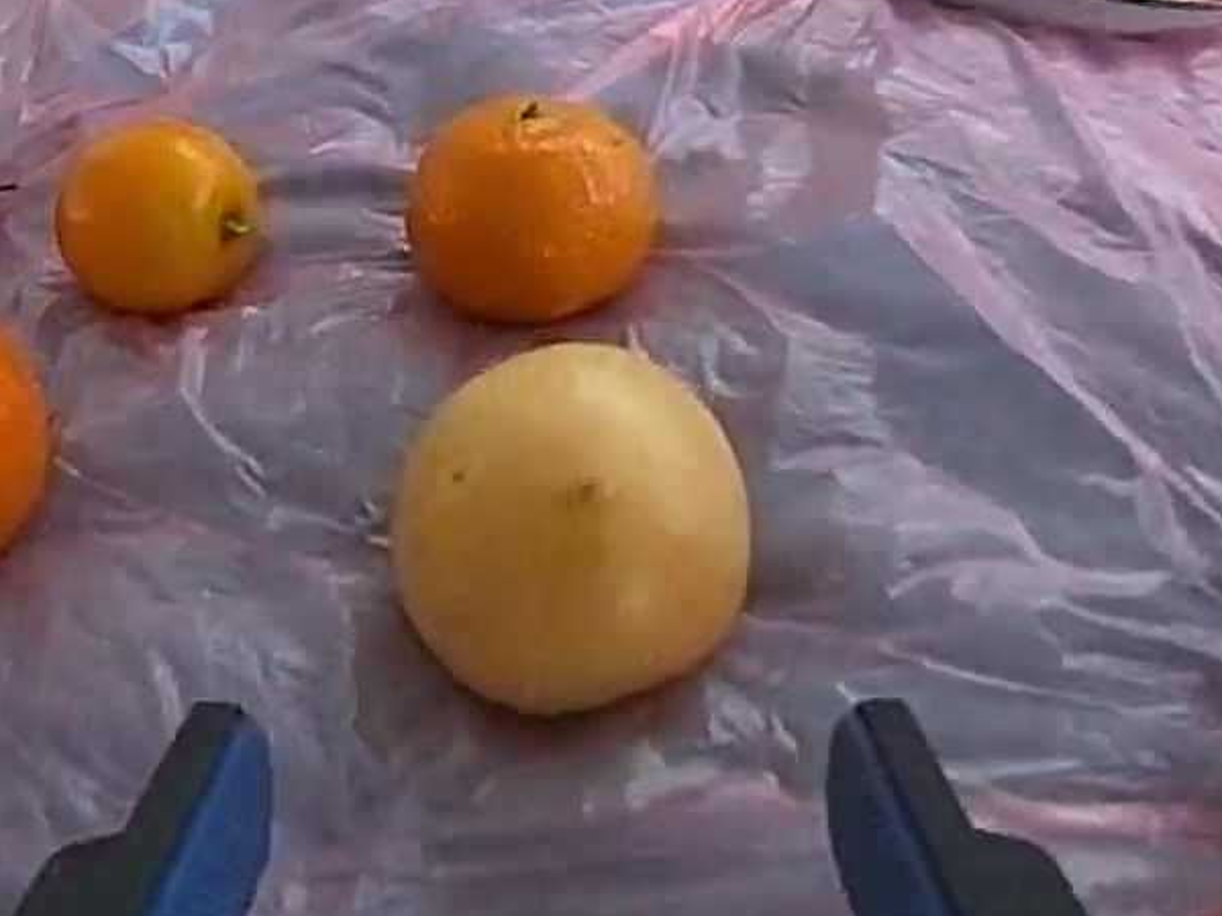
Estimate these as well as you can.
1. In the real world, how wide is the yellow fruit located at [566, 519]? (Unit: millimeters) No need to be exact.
Roughly 50 mm.
